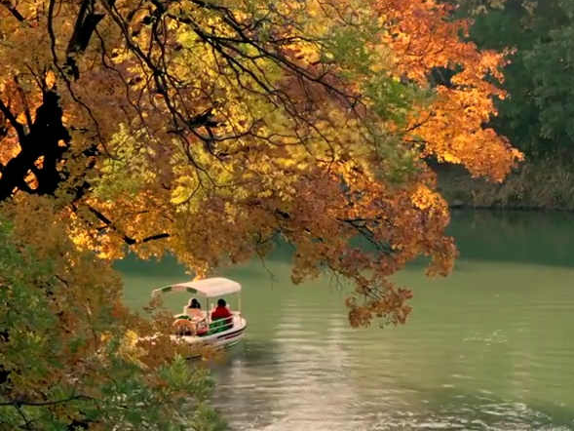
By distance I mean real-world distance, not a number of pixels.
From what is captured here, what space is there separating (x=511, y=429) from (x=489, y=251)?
27.0m

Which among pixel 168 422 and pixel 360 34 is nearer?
pixel 168 422

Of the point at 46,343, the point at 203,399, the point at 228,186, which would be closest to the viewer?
the point at 46,343

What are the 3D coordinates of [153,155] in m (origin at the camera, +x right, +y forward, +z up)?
(-1.24, 13.85, 0.56)

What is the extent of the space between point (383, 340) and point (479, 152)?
21.3 ft

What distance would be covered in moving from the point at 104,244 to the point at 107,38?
3.81 meters

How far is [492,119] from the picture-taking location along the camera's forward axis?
6997 centimetres

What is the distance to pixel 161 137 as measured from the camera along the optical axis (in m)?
15.1

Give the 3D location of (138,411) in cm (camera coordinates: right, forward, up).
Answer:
(-94, 942, -124)

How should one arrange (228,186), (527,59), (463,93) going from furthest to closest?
(527,59)
(463,93)
(228,186)

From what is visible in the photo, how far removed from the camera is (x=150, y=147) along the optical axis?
14.1 m

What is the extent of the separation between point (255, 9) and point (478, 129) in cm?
1742

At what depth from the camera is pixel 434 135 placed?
88.1 feet

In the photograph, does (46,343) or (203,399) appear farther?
(203,399)

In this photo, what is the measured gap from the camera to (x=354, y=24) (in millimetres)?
12745

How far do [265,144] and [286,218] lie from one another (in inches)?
112

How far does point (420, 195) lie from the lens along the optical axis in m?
23.6

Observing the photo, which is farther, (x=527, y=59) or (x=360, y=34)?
(x=527, y=59)

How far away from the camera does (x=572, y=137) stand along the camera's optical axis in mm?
65754

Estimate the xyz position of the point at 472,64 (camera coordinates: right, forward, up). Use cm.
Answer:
(349, 2758, 284)

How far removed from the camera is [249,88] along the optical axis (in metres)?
10.3

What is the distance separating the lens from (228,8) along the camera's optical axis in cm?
1086

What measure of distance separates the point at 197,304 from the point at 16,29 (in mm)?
17973
